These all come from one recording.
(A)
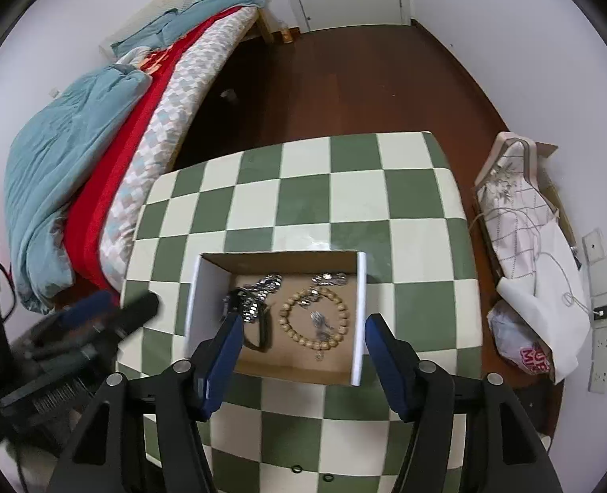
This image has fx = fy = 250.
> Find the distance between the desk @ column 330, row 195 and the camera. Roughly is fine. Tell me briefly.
Depth: 327 millimeters.
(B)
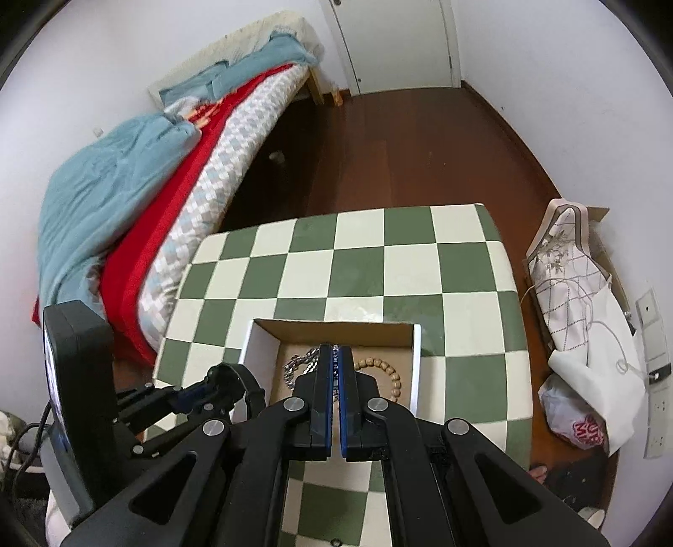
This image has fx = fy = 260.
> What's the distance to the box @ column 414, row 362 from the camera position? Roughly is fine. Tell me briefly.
Roughly 210 millimeters.
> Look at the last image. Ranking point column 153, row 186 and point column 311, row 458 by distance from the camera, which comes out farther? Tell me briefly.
Point column 153, row 186 is deeper.
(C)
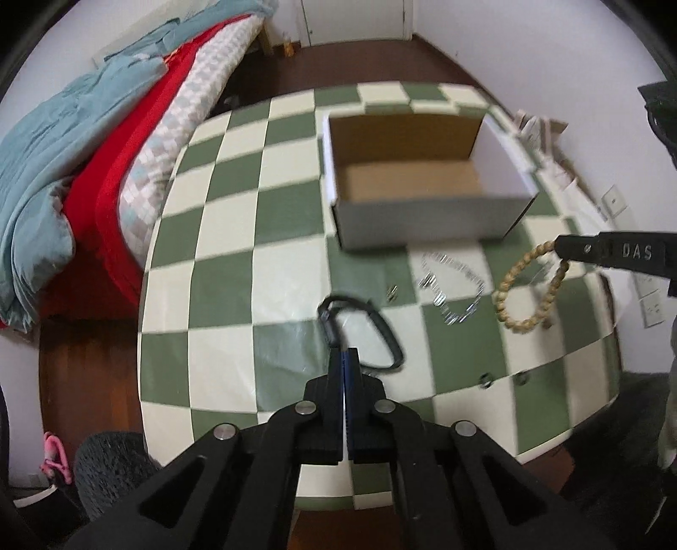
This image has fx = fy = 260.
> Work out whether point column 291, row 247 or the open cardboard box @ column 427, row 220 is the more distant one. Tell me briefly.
Farther: point column 291, row 247
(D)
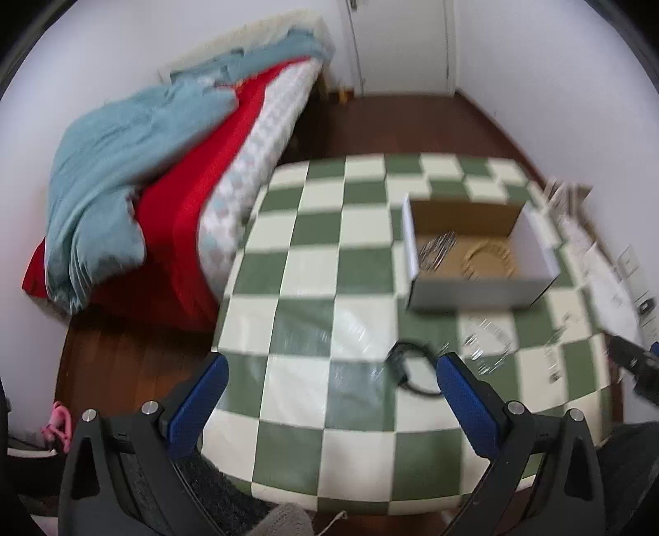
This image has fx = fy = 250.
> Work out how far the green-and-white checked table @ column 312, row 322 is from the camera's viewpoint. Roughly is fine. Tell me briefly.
The depth is 304 millimeters.
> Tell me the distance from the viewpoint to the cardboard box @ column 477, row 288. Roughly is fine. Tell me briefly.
The cardboard box @ column 477, row 288 sits about 235 millimeters away.
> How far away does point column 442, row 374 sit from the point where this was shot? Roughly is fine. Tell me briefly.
The depth is 101 millimeters.
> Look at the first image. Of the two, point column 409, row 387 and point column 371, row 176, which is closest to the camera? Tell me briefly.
Pretty sure it's point column 409, row 387.
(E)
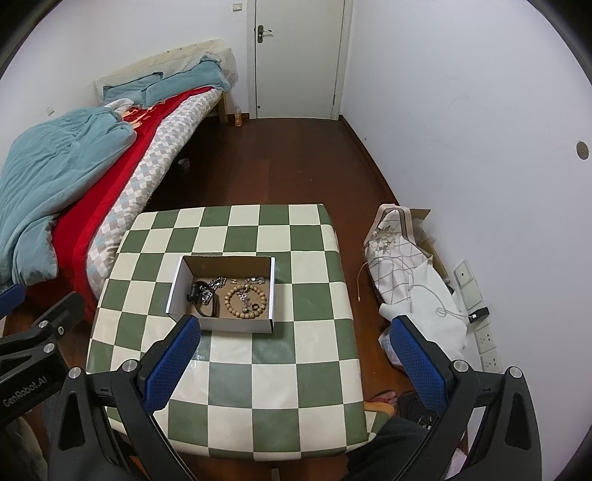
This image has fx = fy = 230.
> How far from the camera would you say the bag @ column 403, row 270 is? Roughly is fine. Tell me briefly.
Roughly 771 millimeters.
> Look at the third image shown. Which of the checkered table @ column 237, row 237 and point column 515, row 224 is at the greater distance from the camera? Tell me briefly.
The checkered table @ column 237, row 237.
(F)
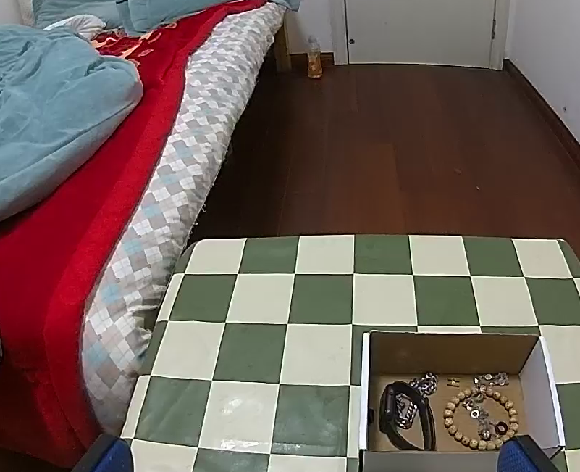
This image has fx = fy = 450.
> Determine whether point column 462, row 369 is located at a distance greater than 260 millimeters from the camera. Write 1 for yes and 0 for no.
1
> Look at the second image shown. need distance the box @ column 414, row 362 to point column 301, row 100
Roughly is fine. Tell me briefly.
2319 millimeters
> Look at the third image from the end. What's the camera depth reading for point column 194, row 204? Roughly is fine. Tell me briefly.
Approximately 415 millimeters.
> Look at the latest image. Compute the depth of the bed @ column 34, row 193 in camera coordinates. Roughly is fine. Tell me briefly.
Somewhere near 669 millimeters.
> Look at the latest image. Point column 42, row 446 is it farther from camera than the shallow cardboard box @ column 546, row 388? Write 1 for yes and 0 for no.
1
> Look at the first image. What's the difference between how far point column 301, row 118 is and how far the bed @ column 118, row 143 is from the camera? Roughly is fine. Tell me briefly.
About 520 millimeters further away.
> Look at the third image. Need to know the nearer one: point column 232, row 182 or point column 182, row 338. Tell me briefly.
Point column 182, row 338 is closest.
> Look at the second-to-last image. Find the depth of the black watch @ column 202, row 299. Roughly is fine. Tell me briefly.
Looks like 414 millimeters.
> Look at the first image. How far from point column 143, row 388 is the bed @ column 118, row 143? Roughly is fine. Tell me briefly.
Somewhere around 748 millimeters.
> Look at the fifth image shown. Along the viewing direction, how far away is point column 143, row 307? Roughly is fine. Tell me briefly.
396 millimeters or so.
